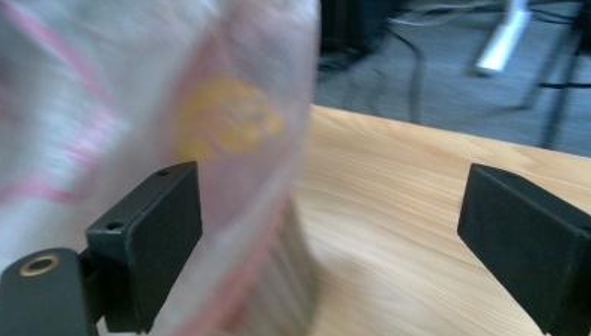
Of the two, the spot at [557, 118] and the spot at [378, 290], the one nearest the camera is the spot at [378, 290].
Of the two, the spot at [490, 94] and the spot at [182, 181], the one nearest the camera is the spot at [182, 181].
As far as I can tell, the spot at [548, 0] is 151.5 cm from the camera.
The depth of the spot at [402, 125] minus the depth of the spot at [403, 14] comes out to -141.6 cm.
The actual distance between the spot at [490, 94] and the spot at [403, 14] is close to 82.1 cm.
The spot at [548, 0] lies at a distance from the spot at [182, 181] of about 204.0 cm.
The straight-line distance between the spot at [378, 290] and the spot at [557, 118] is 76.0 cm.
